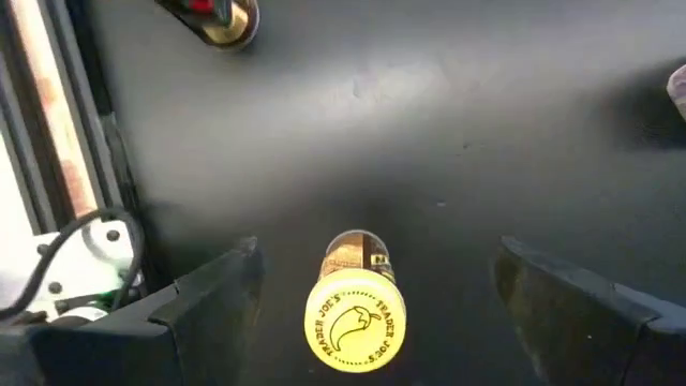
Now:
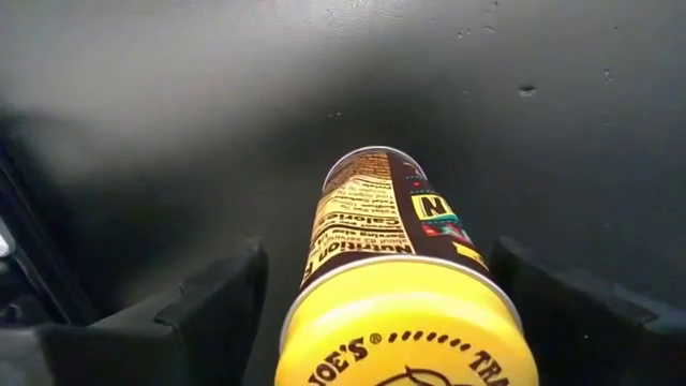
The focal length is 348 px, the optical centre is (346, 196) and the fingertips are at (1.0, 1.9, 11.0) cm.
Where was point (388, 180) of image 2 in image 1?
[360, 248]
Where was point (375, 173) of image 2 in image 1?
[354, 244]
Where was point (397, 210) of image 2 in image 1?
[362, 260]
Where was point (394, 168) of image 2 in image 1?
[364, 244]
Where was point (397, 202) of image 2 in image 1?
[363, 257]
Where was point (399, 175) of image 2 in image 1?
[367, 246]
